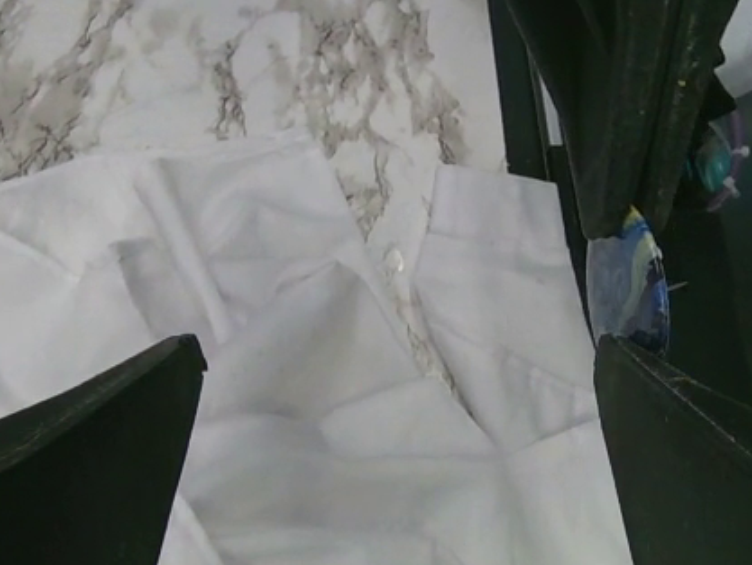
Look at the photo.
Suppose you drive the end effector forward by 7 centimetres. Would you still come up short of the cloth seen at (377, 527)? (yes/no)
no
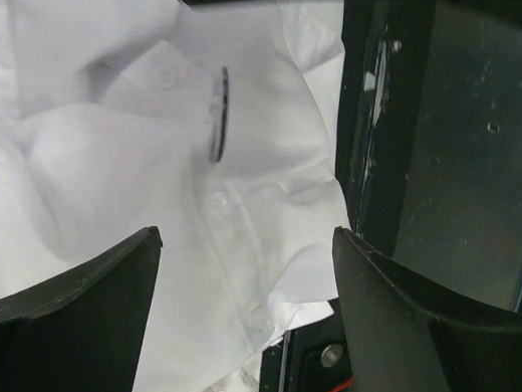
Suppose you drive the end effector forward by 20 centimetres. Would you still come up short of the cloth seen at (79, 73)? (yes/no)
no
